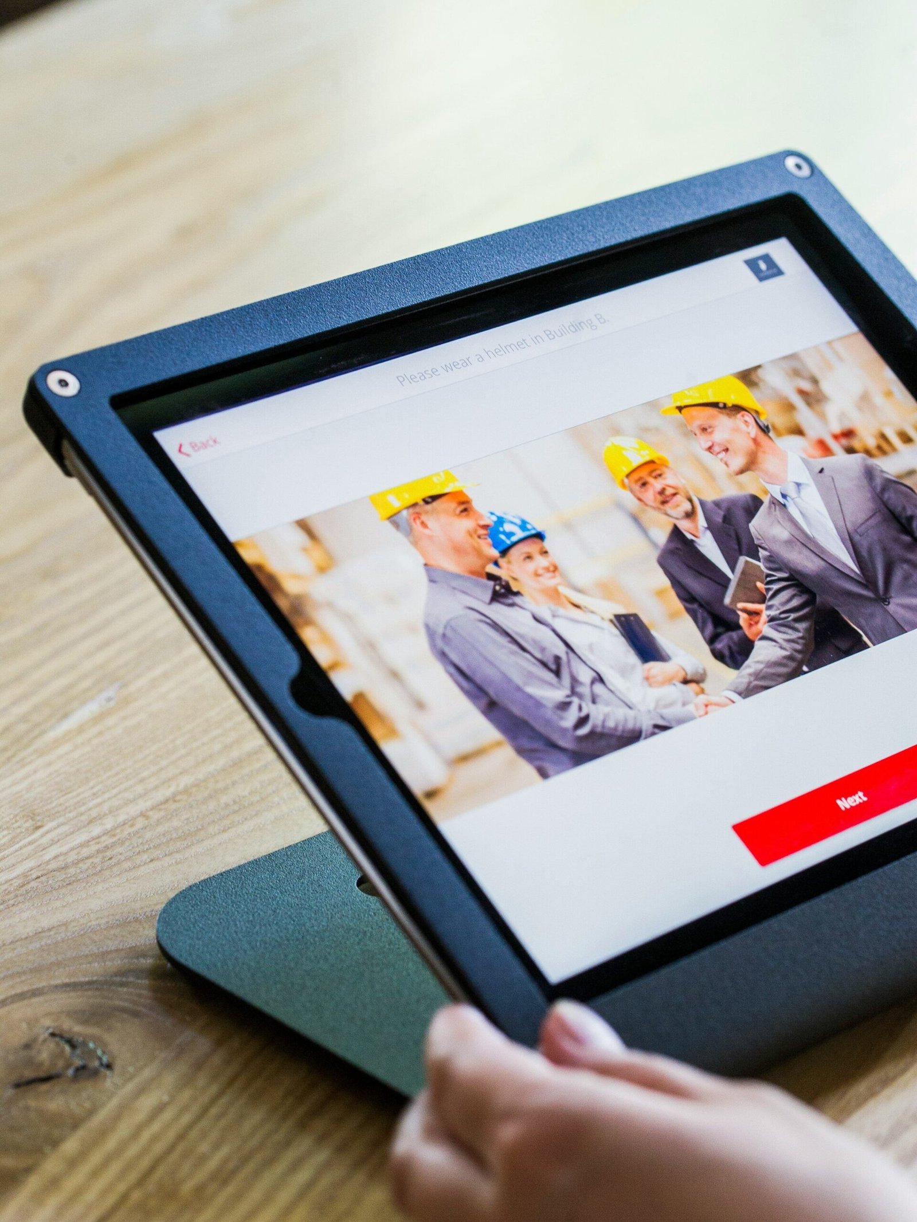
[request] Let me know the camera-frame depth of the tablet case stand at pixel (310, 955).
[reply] about 43.5 centimeters
